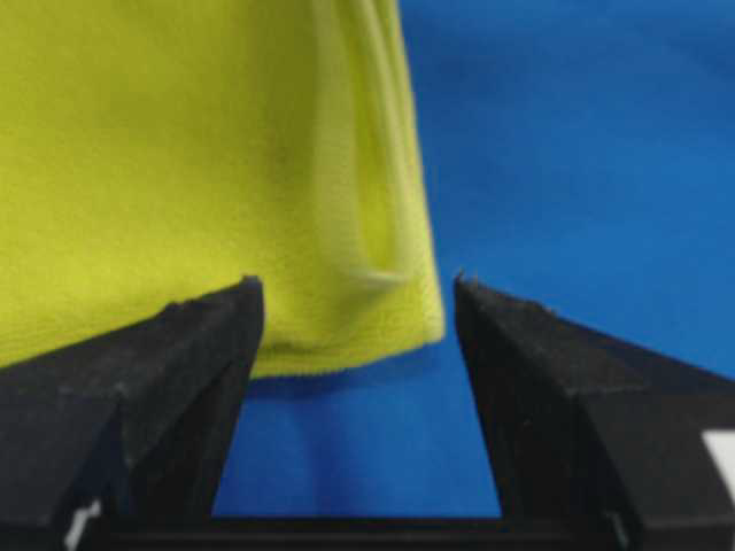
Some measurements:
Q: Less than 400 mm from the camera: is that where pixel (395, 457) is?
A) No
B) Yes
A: B) Yes
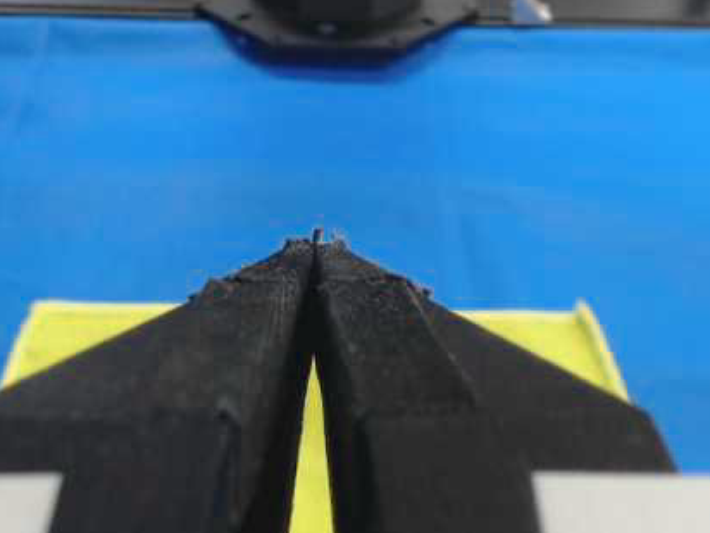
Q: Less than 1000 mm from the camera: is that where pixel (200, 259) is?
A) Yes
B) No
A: A) Yes
